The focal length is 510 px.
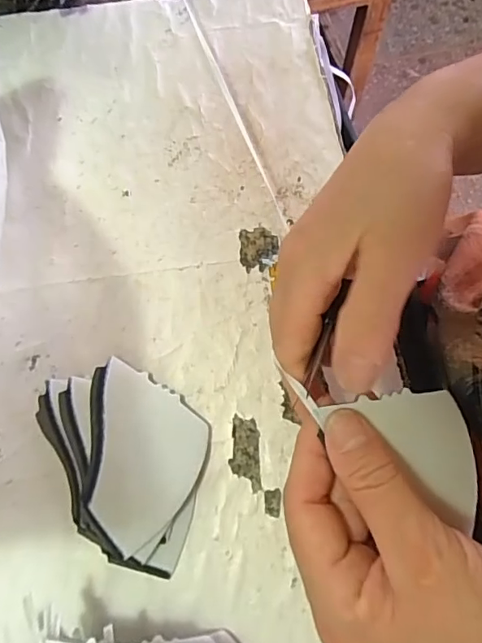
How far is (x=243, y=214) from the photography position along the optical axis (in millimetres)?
321

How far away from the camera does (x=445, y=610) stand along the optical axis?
180mm

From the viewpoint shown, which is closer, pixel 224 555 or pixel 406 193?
pixel 406 193

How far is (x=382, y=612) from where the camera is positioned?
0.622 ft

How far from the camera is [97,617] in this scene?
26.9 centimetres

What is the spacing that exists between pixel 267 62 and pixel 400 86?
3.380ft

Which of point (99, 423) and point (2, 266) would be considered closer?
point (99, 423)

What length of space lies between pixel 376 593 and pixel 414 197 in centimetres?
14.9

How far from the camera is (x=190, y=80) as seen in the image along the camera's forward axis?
1.132 ft

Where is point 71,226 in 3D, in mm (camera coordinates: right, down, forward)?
(-109, -62, 320)

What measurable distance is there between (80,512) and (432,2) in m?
1.530

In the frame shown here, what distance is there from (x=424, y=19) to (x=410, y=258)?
1.415 m

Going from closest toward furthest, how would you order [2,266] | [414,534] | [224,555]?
[414,534]
[224,555]
[2,266]

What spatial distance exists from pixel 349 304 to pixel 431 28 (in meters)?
1.387

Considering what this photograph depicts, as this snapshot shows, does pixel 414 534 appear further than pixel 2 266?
No

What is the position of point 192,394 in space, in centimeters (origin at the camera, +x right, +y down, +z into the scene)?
(-2.8, 4.0, 29.4)

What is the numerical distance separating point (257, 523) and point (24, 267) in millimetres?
202

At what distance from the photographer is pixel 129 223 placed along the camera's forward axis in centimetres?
32.0

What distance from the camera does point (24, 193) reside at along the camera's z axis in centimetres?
32.5

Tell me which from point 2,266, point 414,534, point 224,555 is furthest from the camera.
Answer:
point 2,266

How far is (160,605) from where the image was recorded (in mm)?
271

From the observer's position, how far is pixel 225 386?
0.968 ft

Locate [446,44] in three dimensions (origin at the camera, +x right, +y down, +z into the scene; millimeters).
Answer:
(530, -716, 1224)
